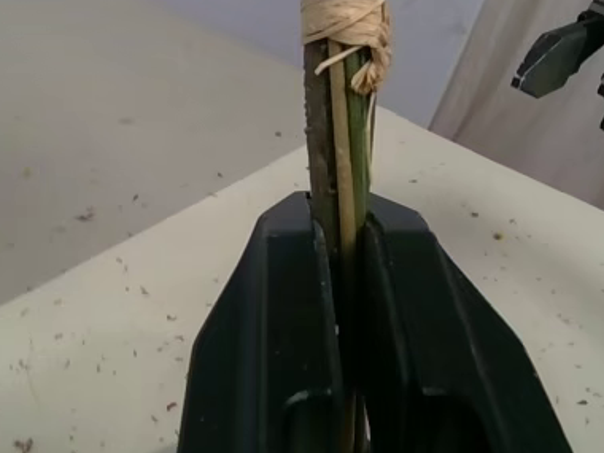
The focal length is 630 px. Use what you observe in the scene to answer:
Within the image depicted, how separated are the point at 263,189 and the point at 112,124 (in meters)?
0.131

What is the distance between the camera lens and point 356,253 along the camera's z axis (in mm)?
84

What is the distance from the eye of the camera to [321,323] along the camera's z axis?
6.7cm

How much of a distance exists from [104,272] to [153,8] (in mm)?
594

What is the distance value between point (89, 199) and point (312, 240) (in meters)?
0.334

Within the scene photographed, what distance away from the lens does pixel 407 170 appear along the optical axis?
600 mm

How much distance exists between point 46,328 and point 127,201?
0.130 meters

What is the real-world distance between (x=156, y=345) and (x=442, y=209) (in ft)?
1.065

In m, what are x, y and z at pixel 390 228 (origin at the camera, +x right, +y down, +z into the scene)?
(0.011, 0.000, 0.081)

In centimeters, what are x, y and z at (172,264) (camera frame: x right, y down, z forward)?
(-7.3, 2.1, 35.5)

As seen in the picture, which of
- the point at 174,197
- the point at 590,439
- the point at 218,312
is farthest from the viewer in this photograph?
the point at 174,197

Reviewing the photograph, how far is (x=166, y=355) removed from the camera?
29.4 cm

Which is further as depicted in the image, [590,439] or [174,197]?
[174,197]

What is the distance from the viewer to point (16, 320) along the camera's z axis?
0.281 metres

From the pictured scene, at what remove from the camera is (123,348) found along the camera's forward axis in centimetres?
28.7

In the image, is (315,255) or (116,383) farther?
(116,383)

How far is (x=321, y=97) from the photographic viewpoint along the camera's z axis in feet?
0.271

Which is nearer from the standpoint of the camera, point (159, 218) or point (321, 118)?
point (321, 118)

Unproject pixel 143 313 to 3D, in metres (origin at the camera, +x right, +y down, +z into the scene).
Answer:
(-0.079, 0.043, 0.312)

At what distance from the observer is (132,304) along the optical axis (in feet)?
1.036

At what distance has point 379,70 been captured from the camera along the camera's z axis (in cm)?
8.4

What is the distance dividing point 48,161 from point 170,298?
148 millimetres

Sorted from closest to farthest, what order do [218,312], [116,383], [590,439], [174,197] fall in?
[218,312] < [116,383] < [590,439] < [174,197]
